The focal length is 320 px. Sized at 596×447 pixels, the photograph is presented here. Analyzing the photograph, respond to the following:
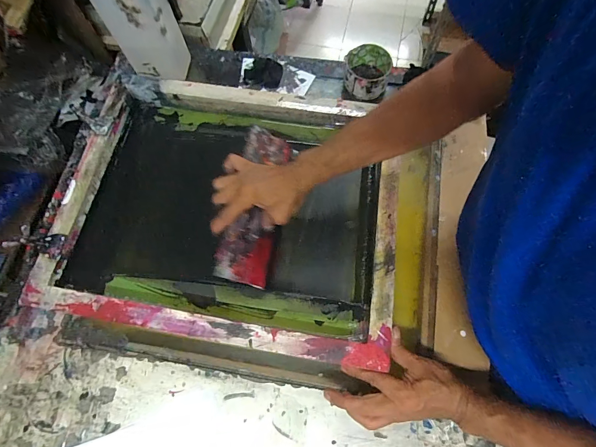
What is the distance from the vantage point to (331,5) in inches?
66.94

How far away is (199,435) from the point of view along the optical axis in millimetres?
422

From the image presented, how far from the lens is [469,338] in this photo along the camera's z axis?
0.45 meters

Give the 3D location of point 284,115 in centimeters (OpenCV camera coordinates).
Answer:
(-2.4, -18.7, 54.4)

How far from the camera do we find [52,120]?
649 mm

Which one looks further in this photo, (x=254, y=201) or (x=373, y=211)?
(x=373, y=211)

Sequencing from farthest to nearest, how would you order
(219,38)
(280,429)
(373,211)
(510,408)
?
(219,38) → (373,211) → (280,429) → (510,408)

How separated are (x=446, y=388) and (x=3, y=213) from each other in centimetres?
85.1

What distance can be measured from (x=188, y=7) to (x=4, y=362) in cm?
71.0

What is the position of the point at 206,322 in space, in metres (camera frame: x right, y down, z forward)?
(-0.121, 0.131, 0.418)

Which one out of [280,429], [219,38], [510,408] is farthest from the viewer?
[219,38]

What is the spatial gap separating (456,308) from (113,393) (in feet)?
1.63

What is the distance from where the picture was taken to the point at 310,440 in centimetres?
41.4

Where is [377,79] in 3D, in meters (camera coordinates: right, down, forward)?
(0.139, -0.250, 0.549)

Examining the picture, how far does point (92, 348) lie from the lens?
1.480 ft

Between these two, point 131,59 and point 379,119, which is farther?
point 131,59

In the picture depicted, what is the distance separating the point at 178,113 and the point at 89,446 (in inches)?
20.32

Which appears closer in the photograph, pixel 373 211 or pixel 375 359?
pixel 375 359

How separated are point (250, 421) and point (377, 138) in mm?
407

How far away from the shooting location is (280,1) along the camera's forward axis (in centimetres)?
137.8

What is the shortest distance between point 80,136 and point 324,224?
0.45 meters

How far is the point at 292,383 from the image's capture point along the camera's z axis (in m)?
0.44

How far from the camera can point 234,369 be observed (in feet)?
1.45
